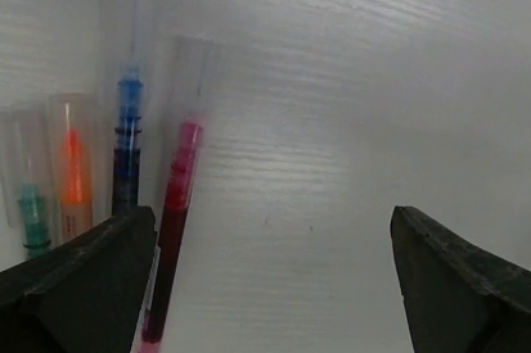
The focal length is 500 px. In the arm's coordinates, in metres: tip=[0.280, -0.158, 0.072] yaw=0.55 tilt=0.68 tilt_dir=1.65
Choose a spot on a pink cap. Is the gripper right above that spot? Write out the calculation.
Pink cap: at (149, 349)
Spot straight below the gripper: (226, 161)
Error right in the picture ≈ -0.037 m
Error up in the picture ≈ -0.080 m
Picture right, in the arm's axes = (cos(yaw), sin(yaw)) = (cos(0.55), sin(0.55)) = (0.853, 0.523)
Picture up, in the arm's axes = (-sin(yaw), cos(yaw)) = (-0.523, 0.853)
Move = error right × picture right + error up × picture up = -0.037 × (0.853, 0.523) + (-0.080) × (-0.523, 0.853) = (0.010, -0.088) m
Goal = tip + move = (0.280, -0.158) + (0.010, -0.088) = (0.290, -0.246) m
Length of the move = √(0.010² + (-0.088)²) = 0.089 m
Lined up (within 0.02 m)? 0.089 ≥ 0.02, so no
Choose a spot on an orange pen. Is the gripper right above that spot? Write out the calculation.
Orange pen: at (72, 112)
Spot straight below the gripper: (226, 161)
Error right in the picture ≈ -0.054 m
Error up in the picture ≈ 0.024 m
Picture right, in the arm's axes = (cos(yaw), sin(yaw)) = (cos(0.55), sin(0.55)) = (0.853, 0.523)
Picture up, in the arm's axes = (-sin(yaw), cos(yaw)) = (-0.523, 0.853)
Move = error right × picture right + error up × picture up = -0.054 × (0.853, 0.523) + 0.024 × (-0.523, 0.853) = (-0.059, -0.008) m
Goal = tip + move = (0.280, -0.158) + (-0.059, -0.008) = (0.221, -0.166) m
Length of the move = √((-0.059)² + (-0.008)²) = 0.060 m
Lined up (within 0.02 m)? 0.060 ≥ 0.02, so no
